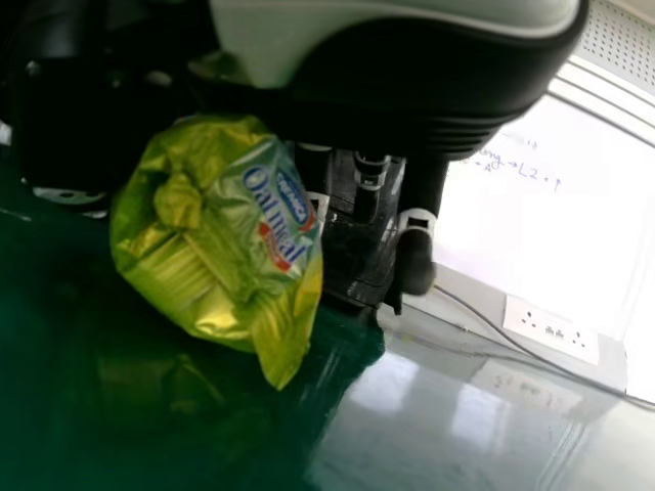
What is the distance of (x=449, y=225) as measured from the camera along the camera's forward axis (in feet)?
2.484
